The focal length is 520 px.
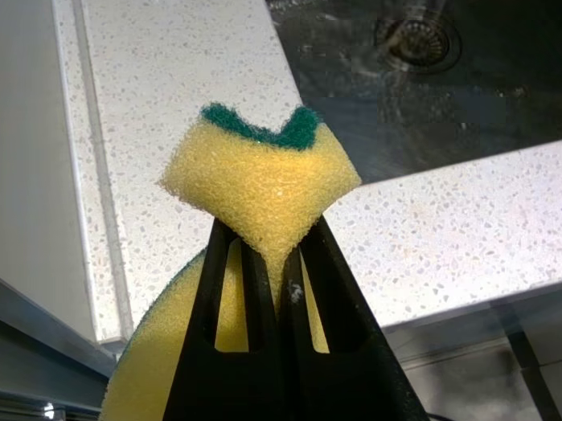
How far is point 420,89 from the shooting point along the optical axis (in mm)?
683

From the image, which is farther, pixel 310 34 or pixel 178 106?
pixel 310 34

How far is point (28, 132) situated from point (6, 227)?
73mm

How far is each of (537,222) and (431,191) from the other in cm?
7.3

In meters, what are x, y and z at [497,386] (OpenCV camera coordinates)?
(0.441, 0.364, 1.116)

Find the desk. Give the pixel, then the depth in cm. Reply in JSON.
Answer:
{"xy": [174, 38], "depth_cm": 41.9}

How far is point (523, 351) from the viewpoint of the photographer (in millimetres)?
1100

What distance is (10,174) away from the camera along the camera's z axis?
19.3 cm

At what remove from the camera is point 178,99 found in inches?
15.53

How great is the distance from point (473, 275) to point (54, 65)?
30.8 cm

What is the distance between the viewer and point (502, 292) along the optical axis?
352 mm

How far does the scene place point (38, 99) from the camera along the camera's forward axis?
0.263 m

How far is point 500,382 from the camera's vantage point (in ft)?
3.670

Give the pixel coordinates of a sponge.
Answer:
(262, 178)

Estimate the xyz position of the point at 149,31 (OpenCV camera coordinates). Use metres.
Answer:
(-0.109, -0.148, 0.420)

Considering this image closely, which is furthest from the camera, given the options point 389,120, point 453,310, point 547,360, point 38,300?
point 547,360

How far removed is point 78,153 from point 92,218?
48 millimetres

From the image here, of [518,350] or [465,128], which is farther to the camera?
[518,350]

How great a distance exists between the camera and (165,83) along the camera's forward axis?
40.0cm
